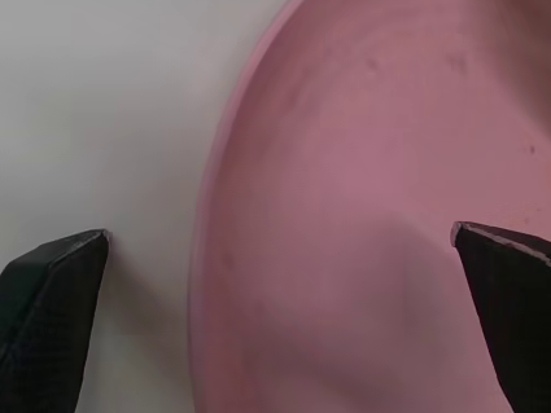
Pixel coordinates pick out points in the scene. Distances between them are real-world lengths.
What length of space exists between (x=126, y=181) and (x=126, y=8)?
40mm

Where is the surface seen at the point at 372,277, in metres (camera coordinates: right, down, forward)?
(0.021, 0.016, 0.116)

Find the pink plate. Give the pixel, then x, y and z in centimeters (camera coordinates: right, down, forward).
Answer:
(445, 203), at (4.2, -0.1, 13.0)

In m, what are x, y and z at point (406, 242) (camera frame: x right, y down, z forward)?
(0.030, 0.008, 0.123)

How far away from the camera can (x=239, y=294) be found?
0.109 meters

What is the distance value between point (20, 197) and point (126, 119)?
0.089 feet

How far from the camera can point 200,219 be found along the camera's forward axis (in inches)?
4.35

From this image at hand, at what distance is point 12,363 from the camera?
61 millimetres

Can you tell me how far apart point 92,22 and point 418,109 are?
80mm

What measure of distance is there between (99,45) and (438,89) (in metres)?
0.083

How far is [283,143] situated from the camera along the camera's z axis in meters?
0.114

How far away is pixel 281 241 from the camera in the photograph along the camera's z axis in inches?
4.21

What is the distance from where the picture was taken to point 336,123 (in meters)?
0.118

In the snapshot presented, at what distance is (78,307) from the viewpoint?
0.082m

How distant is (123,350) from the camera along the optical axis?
98 millimetres

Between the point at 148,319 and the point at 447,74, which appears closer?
the point at 148,319

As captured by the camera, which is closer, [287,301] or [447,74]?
[287,301]
